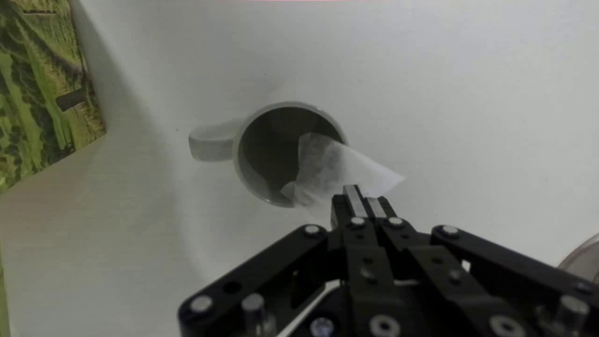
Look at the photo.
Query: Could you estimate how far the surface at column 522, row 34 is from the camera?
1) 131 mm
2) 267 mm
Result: 2
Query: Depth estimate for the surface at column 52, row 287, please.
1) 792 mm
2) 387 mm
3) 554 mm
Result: 2
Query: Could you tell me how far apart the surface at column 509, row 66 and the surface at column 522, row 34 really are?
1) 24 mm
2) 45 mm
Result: 1
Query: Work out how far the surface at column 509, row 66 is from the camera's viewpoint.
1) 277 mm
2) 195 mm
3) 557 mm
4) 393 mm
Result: 1
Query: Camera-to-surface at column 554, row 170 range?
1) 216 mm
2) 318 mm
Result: 2
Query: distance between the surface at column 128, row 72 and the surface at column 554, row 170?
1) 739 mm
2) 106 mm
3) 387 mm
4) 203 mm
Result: 3
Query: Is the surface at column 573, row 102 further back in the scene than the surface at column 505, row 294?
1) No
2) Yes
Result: 2
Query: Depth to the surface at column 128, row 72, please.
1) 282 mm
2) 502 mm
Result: 1
